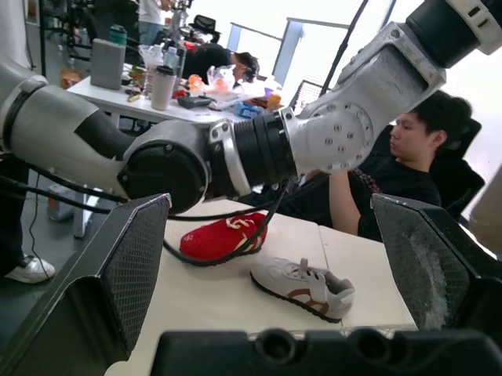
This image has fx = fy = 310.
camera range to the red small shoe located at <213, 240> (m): 0.501
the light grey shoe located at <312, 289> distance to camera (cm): 45.1
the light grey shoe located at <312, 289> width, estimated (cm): 6.0
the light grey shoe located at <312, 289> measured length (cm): 15.7
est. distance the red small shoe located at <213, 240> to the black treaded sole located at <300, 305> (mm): 169
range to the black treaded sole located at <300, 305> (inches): 18.5
